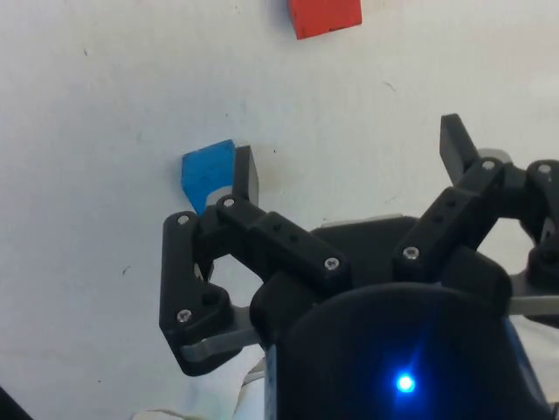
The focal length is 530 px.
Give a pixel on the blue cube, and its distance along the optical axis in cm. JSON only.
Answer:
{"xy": [207, 171], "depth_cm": 46.5}

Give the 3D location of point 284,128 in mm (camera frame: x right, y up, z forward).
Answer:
(3, 85, 494)

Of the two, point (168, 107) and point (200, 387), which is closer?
point (168, 107)

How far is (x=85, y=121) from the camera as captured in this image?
0.468 m

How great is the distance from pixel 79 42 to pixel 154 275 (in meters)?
0.268

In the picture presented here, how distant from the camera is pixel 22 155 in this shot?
483mm

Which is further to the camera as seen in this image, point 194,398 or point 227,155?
point 194,398

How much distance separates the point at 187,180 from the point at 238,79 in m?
0.098

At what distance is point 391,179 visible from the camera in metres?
0.547

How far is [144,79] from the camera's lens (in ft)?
1.472

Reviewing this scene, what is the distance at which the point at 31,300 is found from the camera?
60.0cm

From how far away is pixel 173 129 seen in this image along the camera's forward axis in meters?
0.482

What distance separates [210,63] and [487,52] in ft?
0.792

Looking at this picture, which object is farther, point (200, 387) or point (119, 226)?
point (200, 387)

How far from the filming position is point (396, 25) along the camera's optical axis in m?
0.443

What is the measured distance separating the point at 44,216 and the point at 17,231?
35mm

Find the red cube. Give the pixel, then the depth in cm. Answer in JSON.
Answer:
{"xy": [325, 17], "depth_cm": 38.3}

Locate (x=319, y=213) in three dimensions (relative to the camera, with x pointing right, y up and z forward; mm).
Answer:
(41, 6, 565)

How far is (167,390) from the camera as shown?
73.9 centimetres
